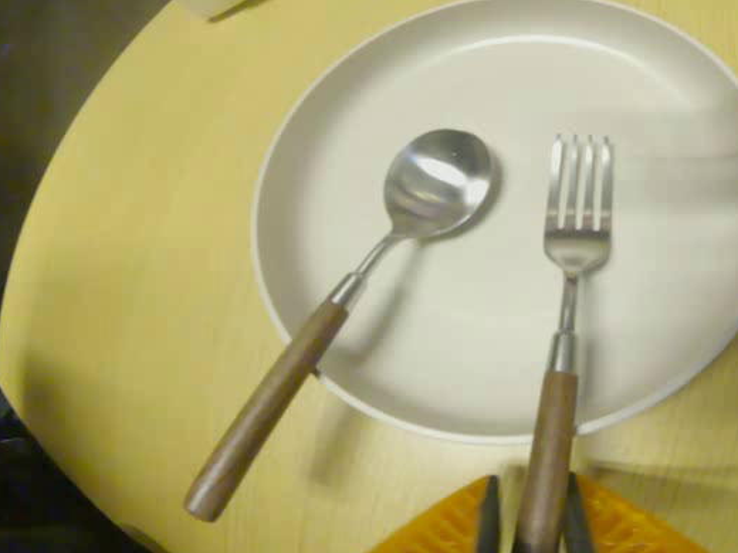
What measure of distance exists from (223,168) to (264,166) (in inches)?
2.98

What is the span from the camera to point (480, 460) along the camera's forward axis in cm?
15.9

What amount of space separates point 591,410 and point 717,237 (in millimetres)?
88

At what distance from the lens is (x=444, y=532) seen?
0.341 ft

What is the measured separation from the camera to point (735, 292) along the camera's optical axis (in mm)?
116

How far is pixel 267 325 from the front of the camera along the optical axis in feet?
0.725

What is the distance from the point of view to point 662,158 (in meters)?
0.155

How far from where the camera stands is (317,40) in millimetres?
286

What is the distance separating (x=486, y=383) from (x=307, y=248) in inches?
4.15

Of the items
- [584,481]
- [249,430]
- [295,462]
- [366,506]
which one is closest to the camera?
[584,481]

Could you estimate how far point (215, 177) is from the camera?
10.78 inches

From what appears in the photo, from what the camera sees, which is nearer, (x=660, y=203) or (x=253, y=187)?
(x=660, y=203)

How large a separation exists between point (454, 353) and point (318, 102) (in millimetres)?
152

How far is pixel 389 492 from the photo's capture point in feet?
0.561

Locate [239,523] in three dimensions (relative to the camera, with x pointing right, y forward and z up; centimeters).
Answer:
(-8.0, 20.3, -13.8)

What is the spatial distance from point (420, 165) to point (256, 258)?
8.3 cm

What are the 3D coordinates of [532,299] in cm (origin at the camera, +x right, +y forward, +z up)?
(6.0, 16.3, -1.0)

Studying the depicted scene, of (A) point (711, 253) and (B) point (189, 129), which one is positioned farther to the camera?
(B) point (189, 129)

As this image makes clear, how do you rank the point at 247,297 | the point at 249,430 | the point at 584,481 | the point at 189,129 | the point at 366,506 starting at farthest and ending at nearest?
the point at 189,129 > the point at 247,297 > the point at 366,506 > the point at 249,430 > the point at 584,481

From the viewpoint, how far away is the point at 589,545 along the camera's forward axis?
0.278ft

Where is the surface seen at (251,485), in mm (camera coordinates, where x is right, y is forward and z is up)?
(-66, 204, -112)

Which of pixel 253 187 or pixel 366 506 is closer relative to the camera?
pixel 366 506

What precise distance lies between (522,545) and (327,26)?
35.2 centimetres
